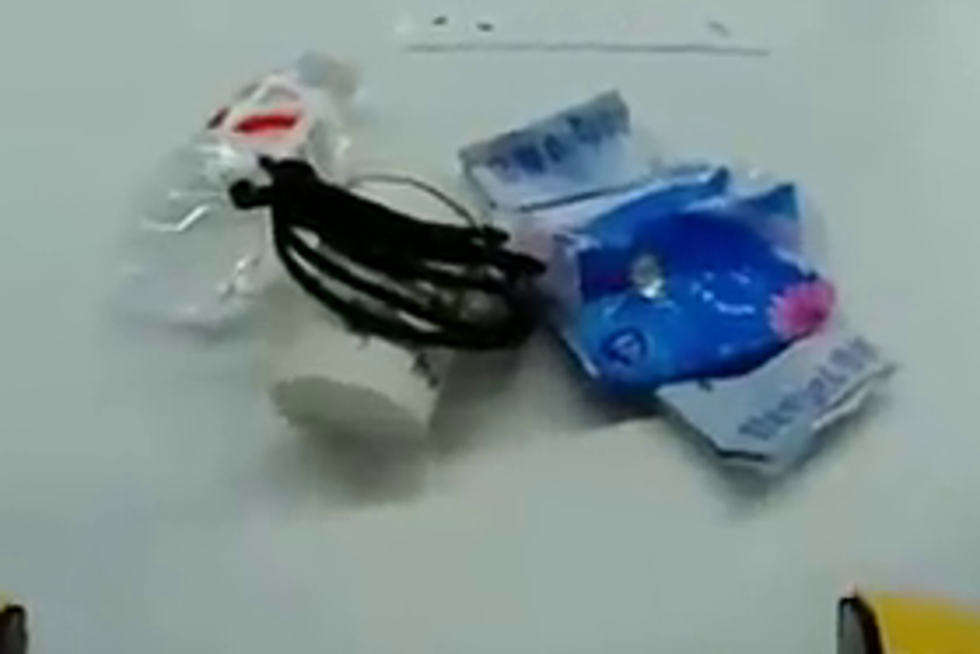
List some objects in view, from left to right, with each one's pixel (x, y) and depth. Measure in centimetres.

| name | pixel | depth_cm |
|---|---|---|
| clear plastic bag | [194, 260] | 28.7 |
| white cup | [341, 382] | 23.2 |
| black cable bundle | [407, 281] | 24.8 |
| blue plastic package | [701, 292] | 30.8 |

